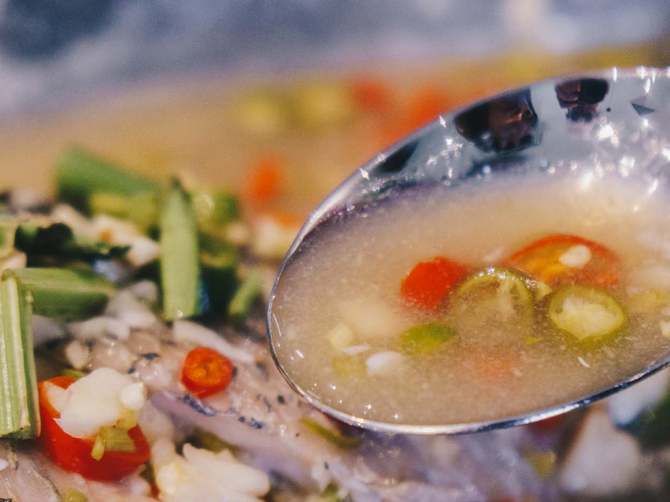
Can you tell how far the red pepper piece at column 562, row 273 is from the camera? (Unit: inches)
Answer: 5.6 in, roughly.
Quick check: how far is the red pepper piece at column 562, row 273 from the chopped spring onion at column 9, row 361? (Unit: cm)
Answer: Somewhere around 7.1 cm.
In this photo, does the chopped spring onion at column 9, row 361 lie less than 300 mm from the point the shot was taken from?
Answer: yes
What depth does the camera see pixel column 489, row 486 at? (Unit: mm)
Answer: Roughly 155 mm.
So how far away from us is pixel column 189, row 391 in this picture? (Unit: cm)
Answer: Its depth is about 14.2 cm.
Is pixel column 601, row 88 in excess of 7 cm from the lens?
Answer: yes
